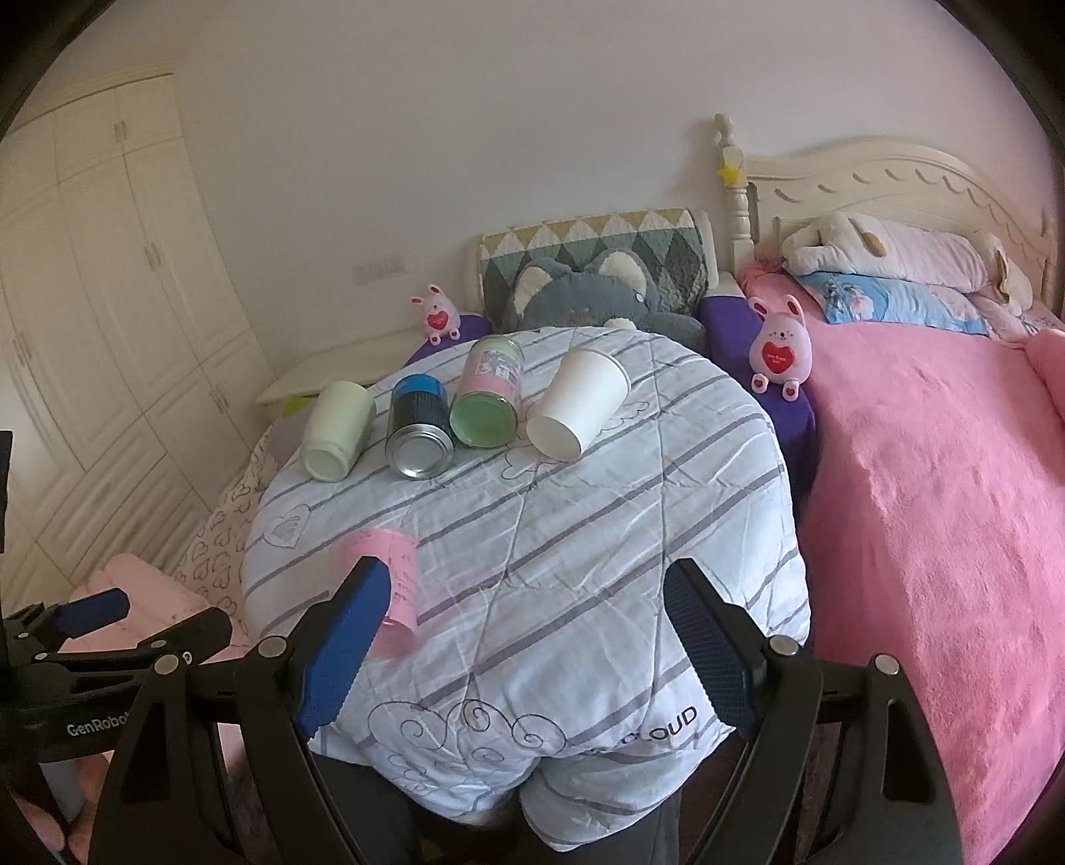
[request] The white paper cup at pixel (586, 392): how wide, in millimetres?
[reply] I'd put it at 57 millimeters.
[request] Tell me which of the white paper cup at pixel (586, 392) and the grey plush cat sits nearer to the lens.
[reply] The white paper cup is in front.
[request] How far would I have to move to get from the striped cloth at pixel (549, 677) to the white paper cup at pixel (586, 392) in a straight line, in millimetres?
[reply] approx 227 millimeters
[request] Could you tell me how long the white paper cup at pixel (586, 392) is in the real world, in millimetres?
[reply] close to 105 millimeters
